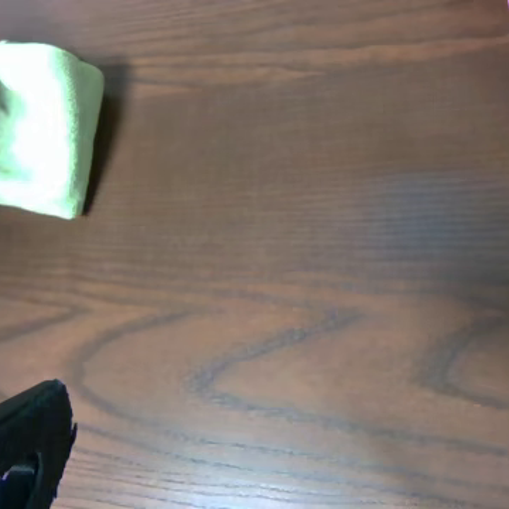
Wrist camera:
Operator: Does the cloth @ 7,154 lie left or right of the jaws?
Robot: left
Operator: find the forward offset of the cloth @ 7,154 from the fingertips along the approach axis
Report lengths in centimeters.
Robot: roughly 28.5 centimeters
